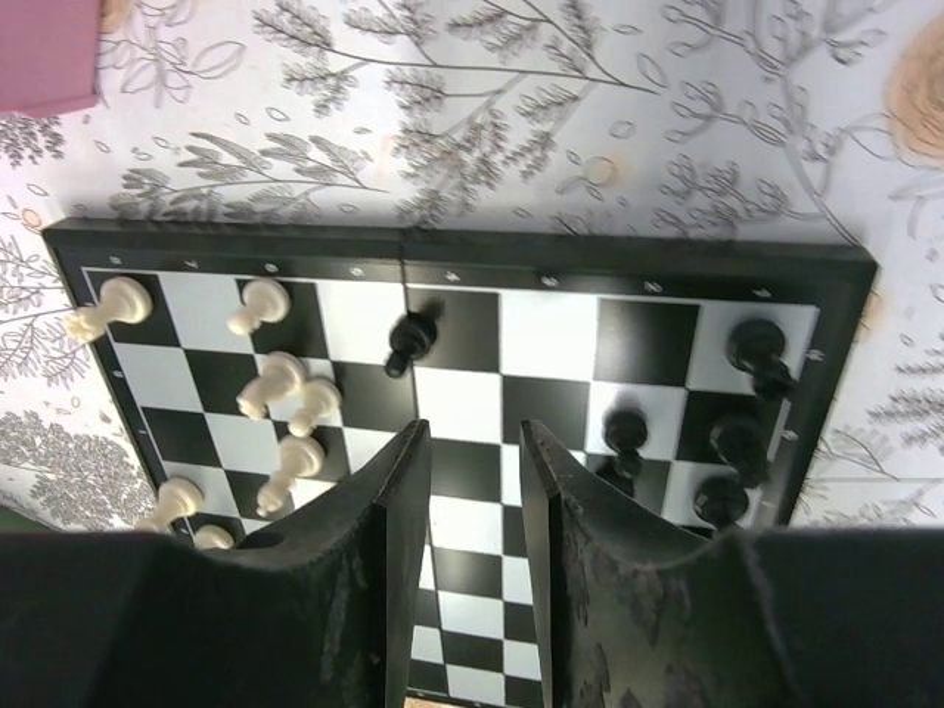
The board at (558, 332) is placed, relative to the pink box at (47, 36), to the right in this shot.
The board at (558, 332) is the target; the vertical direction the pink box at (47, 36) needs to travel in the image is down.
